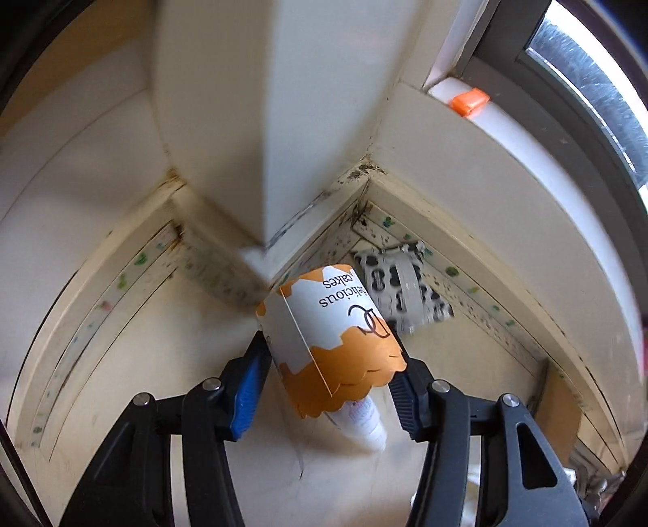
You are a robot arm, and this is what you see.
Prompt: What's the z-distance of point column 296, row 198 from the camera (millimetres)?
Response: around 105 millimetres

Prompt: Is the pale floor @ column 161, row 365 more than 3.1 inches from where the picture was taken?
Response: yes

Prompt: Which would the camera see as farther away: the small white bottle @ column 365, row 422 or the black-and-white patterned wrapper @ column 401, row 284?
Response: the black-and-white patterned wrapper

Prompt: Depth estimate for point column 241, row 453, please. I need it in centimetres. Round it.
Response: around 9 centimetres

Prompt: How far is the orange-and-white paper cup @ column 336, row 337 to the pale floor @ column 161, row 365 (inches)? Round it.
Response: around 4 inches

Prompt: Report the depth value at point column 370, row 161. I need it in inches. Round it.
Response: around 5 inches

